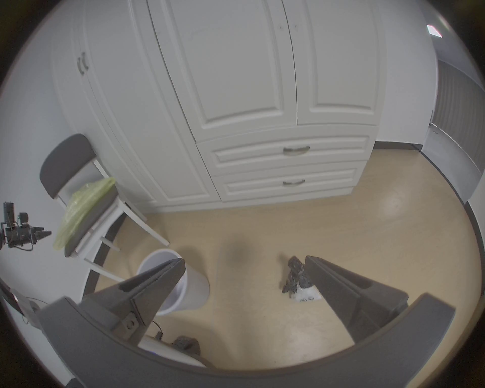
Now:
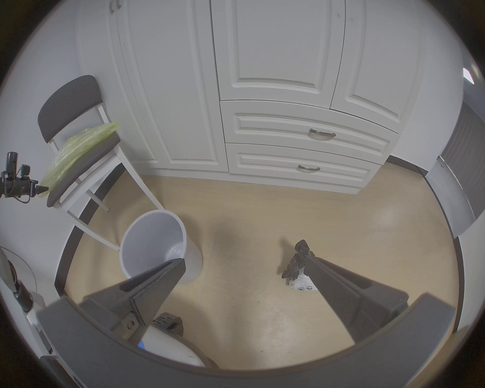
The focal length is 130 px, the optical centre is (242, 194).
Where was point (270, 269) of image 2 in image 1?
[272, 285]
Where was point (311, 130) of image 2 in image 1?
[284, 149]
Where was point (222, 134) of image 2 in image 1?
[206, 170]
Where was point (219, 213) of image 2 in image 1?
[219, 240]
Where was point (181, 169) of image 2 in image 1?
[179, 204]
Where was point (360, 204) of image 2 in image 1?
[355, 202]
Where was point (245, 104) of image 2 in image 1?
[218, 141]
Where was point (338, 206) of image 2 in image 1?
[332, 210]
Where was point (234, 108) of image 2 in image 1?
[209, 146]
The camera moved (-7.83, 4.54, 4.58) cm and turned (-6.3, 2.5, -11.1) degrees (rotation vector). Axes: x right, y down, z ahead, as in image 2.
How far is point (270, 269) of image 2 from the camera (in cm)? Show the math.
Same point in image 1: (272, 285)
Lens distortion: too large to triangulate
Estimated depth ~ 46.4 cm
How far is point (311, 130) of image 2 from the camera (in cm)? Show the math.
Same point in image 1: (284, 149)
Lens distortion: too large to triangulate
Estimated depth ~ 43.1 cm
